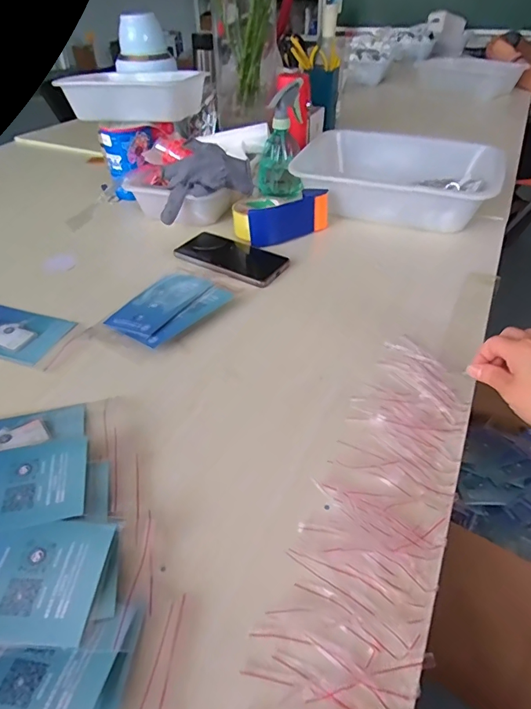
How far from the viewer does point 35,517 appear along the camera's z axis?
1.085 feet

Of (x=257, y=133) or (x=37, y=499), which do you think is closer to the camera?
(x=37, y=499)

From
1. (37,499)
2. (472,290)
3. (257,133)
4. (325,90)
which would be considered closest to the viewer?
(37,499)

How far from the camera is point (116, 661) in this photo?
10.46 inches

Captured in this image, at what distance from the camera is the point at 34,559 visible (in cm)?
30.8

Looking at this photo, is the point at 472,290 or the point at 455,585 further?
the point at 455,585

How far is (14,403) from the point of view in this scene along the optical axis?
0.447m

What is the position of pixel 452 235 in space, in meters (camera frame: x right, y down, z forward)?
(0.300, -0.191, 0.701)

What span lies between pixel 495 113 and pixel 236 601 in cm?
187.6

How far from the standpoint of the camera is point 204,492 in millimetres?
373

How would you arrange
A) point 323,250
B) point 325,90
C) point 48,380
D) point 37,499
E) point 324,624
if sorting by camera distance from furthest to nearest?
point 325,90, point 323,250, point 48,380, point 37,499, point 324,624

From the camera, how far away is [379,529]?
0.338 meters

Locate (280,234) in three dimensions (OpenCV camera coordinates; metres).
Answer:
(0.025, -0.192, 0.698)

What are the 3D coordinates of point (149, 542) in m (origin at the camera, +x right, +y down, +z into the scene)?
(-0.088, 0.143, 0.332)

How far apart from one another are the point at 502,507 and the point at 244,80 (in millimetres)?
1014

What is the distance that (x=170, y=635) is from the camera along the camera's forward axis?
287mm

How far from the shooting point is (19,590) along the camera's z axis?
0.294 m

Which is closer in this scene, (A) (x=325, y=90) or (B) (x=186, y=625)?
(B) (x=186, y=625)

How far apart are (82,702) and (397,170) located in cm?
90.3

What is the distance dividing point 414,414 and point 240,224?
1.404 ft

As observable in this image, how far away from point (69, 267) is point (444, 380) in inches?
21.84

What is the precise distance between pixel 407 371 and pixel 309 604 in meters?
0.259

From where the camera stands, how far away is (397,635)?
0.942ft
